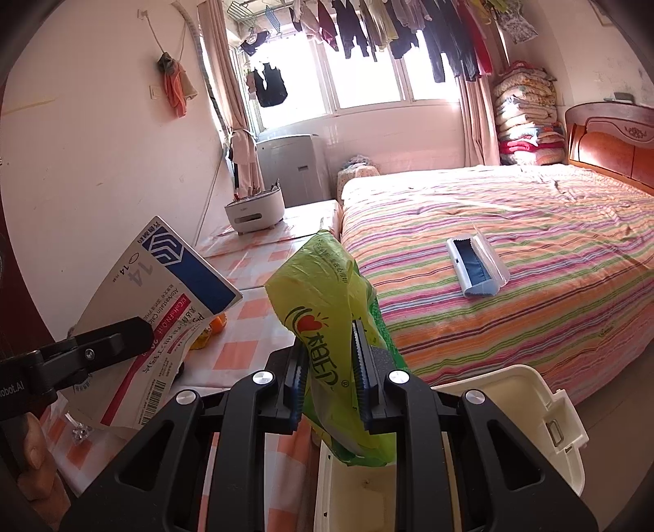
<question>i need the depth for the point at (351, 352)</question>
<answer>9.9cm</answer>
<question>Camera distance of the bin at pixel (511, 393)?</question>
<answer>17.3cm</answer>
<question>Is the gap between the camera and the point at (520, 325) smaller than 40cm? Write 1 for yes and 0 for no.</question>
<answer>1</answer>
